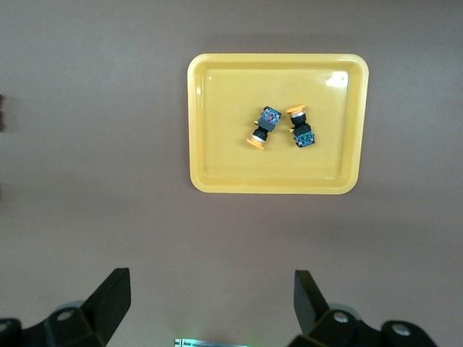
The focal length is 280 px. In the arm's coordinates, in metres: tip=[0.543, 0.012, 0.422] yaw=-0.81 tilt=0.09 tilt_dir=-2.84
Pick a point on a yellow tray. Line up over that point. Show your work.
Yellow tray: pixel (230, 86)
Going straight down, the gripper lands at: (234, 162)
Gap right in the image ≈ -0.007 m
Gap up in the image ≈ 0.152 m
Image right, in the arm's axes = (cos(yaw), sin(yaw)) = (cos(-0.81), sin(-0.81)) = (0.689, -0.724)
Image up, in the arm's axes = (-sin(yaw), cos(yaw)) = (0.724, 0.689)
Move = gap right × image right + gap up × image up = -0.007 × (0.689, -0.724) + 0.152 × (0.724, 0.689) = (0.105, 0.110) m
New position = tip + move = (0.543, 0.012) + (0.105, 0.110) = (0.648, 0.122) m
Distance to move = √(0.105² + 0.110²) = 0.152 m
Lined up before moving (within 0.02 m)? 0.152 ≥ 0.02, so no
